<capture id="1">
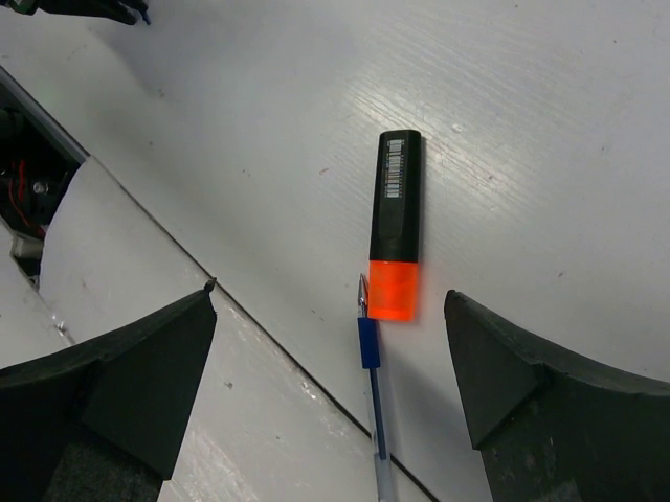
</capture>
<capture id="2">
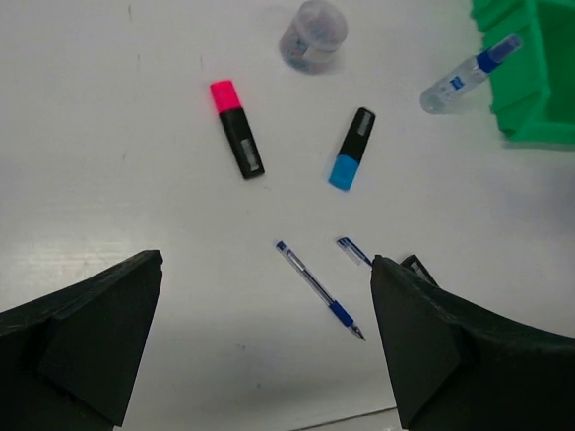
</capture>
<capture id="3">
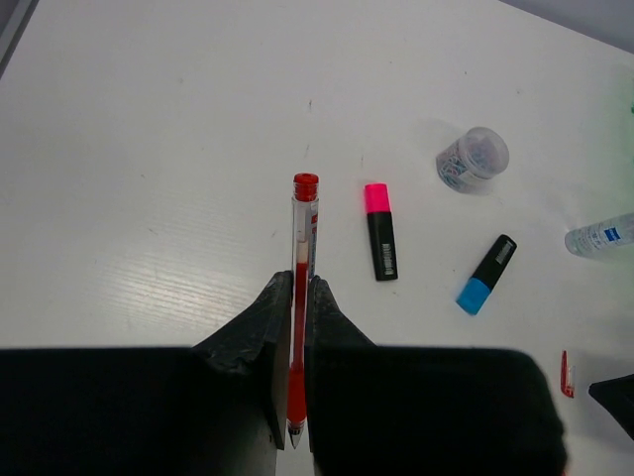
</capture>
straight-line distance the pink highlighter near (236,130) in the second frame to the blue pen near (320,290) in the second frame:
185mm
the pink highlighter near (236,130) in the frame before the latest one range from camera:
391mm
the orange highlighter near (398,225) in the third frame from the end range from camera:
221mm
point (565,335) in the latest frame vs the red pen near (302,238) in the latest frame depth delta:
321mm
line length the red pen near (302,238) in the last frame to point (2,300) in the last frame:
332mm
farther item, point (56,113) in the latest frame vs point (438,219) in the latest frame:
point (438,219) in the latest frame
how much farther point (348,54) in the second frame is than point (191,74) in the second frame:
74mm
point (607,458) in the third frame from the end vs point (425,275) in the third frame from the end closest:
point (607,458) in the third frame from the end
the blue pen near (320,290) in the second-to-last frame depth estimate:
399mm
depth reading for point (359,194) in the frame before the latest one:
441mm
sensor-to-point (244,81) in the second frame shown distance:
422mm
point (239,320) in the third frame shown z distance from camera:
97mm
